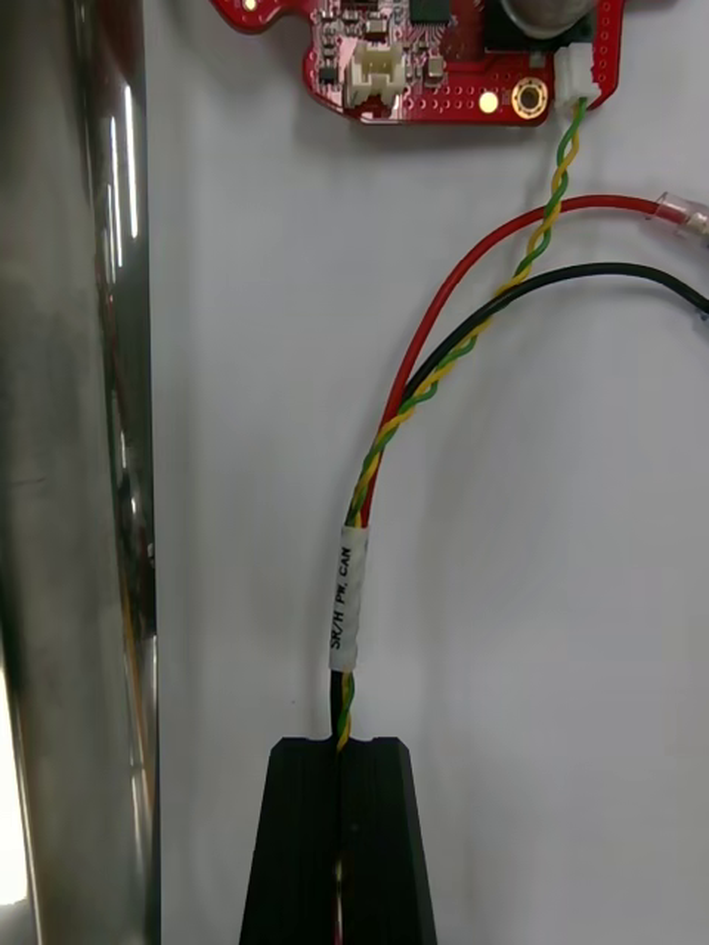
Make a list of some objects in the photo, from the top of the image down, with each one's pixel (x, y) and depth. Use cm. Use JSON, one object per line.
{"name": "red circuit board", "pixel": [452, 74], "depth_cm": 9.2}
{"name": "shiny metal tube", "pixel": [80, 857], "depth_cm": 11.2}

